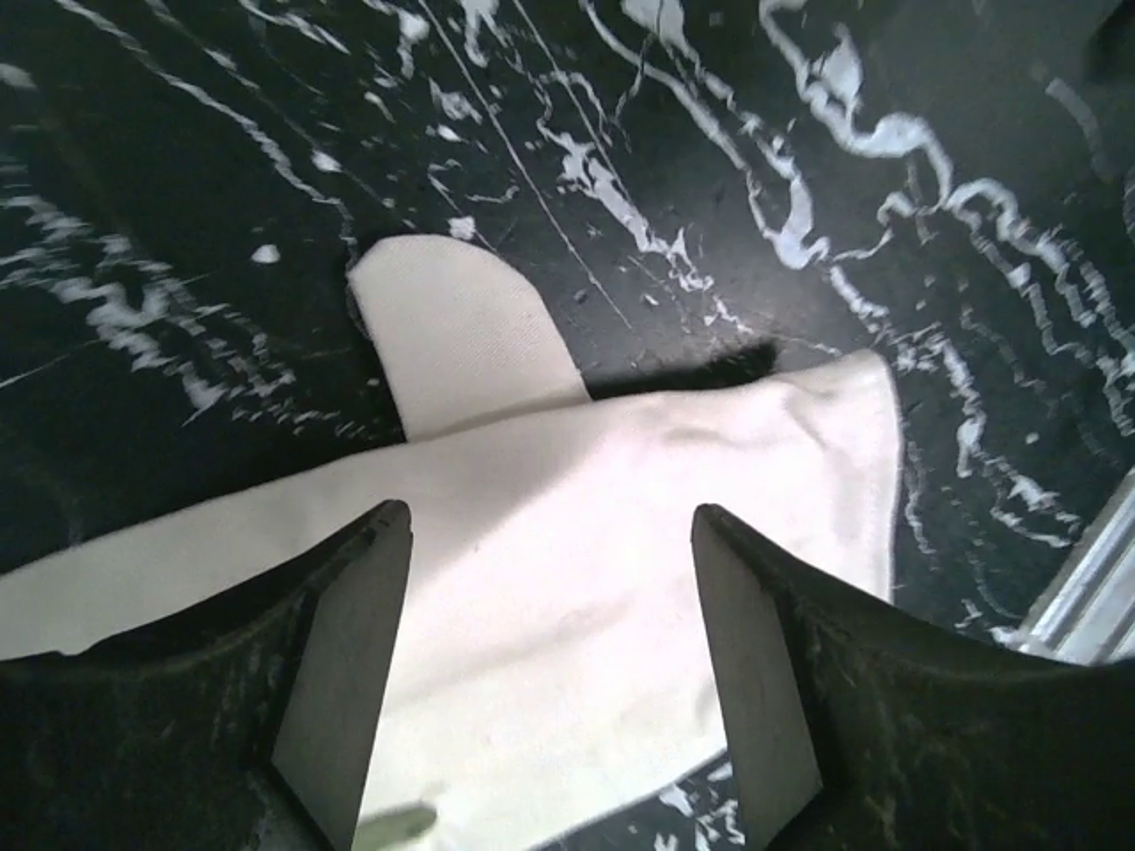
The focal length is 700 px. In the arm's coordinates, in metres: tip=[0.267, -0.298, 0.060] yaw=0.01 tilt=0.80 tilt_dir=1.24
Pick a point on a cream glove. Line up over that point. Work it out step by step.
Cream glove: at (603, 479)
Where the gripper would land: (511, 488)
Error right in the picture ≈ 0.024 m
Error up in the picture ≈ 0.001 m
Picture right, in the arm's axes = (cos(yaw), sin(yaw)) = (cos(0.01), sin(0.01)) = (1.000, 0.010)
Picture up, in the arm's axes = (-sin(yaw), cos(yaw)) = (-0.010, 1.000)
Move = error right * picture right + error up * picture up = 0.024 * (1.000, 0.010) + 0.001 * (-0.010, 1.000) = (0.024, 0.001) m
Goal = tip + move = (0.267, -0.298) + (0.024, 0.001) = (0.291, -0.297) m
Distance to move = sqrt(0.024^2 + 0.001^2) = 0.024 m
Lined up before the move (within 0.02 m)? 0.024 >= 0.02, so no
